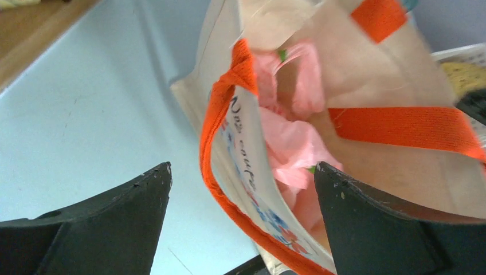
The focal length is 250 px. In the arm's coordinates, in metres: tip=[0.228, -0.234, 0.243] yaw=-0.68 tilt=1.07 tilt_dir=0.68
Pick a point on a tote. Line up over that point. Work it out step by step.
Tote: at (397, 134)
Where the gripper would land: (188, 174)
Error right in the picture ~ 0.177 m
Error up in the picture ~ 0.036 m
Picture right, in the arm's axes = (cos(yaw), sin(yaw)) = (cos(-0.68), sin(-0.68)) = (0.778, -0.629)
Picture up, in the arm's axes = (-sin(yaw), cos(yaw)) = (0.629, 0.778)
Move = error right * picture right + error up * picture up = 0.177 * (0.778, -0.629) + 0.036 * (0.629, 0.778) = (0.160, -0.083) m
New position = tip + move = (0.228, -0.234) + (0.160, -0.083) = (0.388, -0.317) m
Length of the move = sqrt(0.160**2 + (-0.083)**2) = 0.180 m
Lined up before moving (within 0.02 m)? 0.180 >= 0.02, so no
